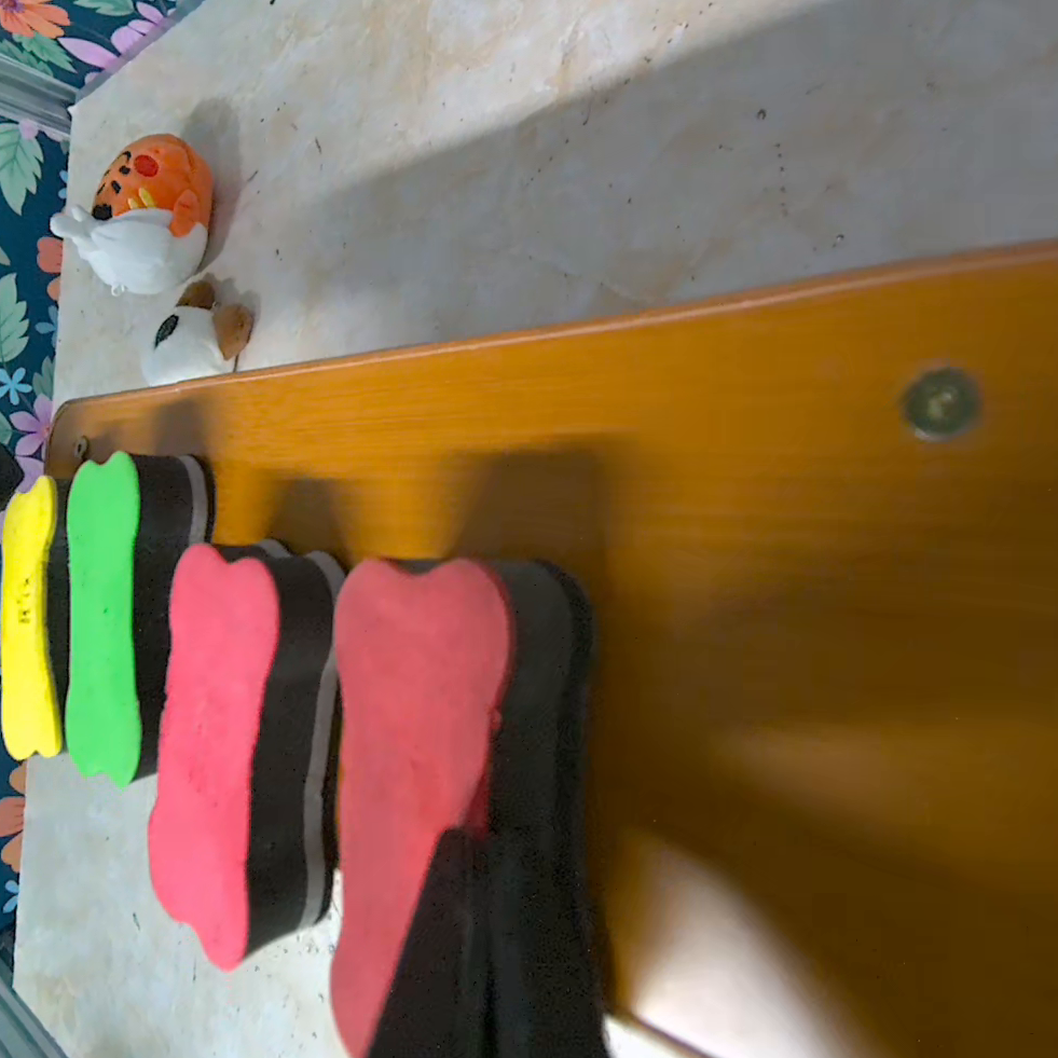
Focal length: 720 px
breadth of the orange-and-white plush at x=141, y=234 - 93 millimetres
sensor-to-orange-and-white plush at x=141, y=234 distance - 434 millimetres
